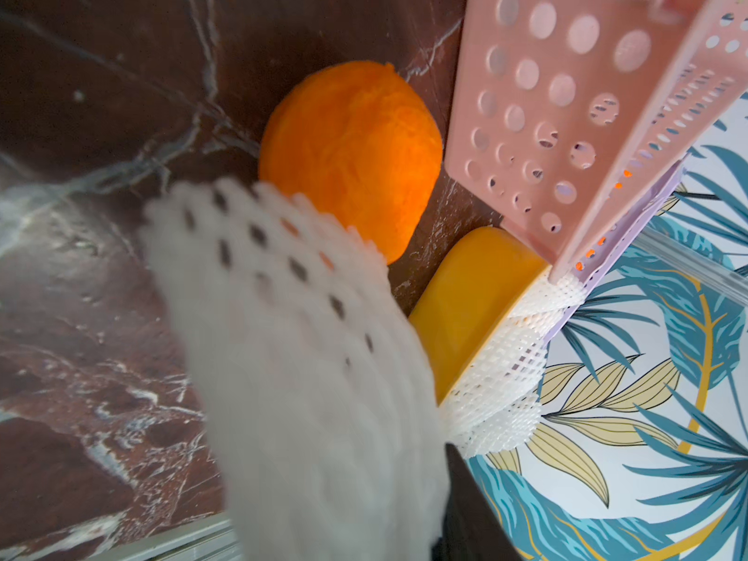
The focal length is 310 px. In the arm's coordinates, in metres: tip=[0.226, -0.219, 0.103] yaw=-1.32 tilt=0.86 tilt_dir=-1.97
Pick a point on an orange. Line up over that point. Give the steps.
Orange: at (351, 148)
Spot straight below the gripper: (251, 277)
Offset right in the picture ~ 0.032 m
Offset up in the picture ~ 0.060 m
Picture right, in the arm's axes = (cos(yaw), sin(yaw)) = (cos(-1.32), sin(-1.32)) = (0.248, -0.969)
Picture up, in the arm's axes = (-sin(yaw), cos(yaw)) = (0.969, 0.248)
Move = offset right * picture right + offset up * picture up = 0.032 * (0.248, -0.969) + 0.060 * (0.969, 0.248) = (0.066, -0.016) m
Goal = tip + move = (0.226, -0.219) + (0.066, -0.016) = (0.292, -0.235) m
Distance to move = sqrt(0.066**2 + (-0.016)**2) = 0.068 m
Lined up before the move (within 0.02 m)? 0.068 >= 0.02, so no
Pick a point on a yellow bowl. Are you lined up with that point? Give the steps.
Yellow bowl: at (488, 269)
Spot straight below the gripper: (251, 277)
Offset right in the picture ~ 0.130 m
Offset up in the picture ~ -0.068 m, ignoring height (the point only appears above the landing spot because of the viewpoint)
Picture right, in the arm's axes = (cos(yaw), sin(yaw)) = (cos(-1.32), sin(-1.32)) = (0.248, -0.969)
Picture up, in the arm's axes = (-sin(yaw), cos(yaw)) = (0.969, 0.248)
Move = offset right * picture right + offset up * picture up = 0.130 * (0.248, -0.969) + (-0.068) * (0.969, 0.248) = (-0.034, -0.143) m
Goal = tip + move = (0.226, -0.219) + (-0.034, -0.143) = (0.192, -0.362) m
Distance to move = sqrt((-0.034)**2 + (-0.143)**2) = 0.147 m
Lined up (within 0.02 m)? 0.147 >= 0.02, so no
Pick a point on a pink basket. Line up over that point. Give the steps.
Pink basket: at (576, 119)
Spot straight below the gripper: (251, 277)
Offset right in the picture ~ 0.106 m
Offset up in the picture ~ 0.050 m
Picture right, in the arm's axes = (cos(yaw), sin(yaw)) = (cos(-1.32), sin(-1.32)) = (0.248, -0.969)
Picture up, in the arm's axes = (-sin(yaw), cos(yaw)) = (0.969, 0.248)
Move = offset right * picture right + offset up * picture up = 0.106 * (0.248, -0.969) + 0.050 * (0.969, 0.248) = (0.075, -0.090) m
Goal = tip + move = (0.226, -0.219) + (0.075, -0.090) = (0.301, -0.309) m
Distance to move = sqrt(0.075**2 + (-0.090)**2) = 0.117 m
Lined up before the move (within 0.02 m)? 0.117 >= 0.02, so no
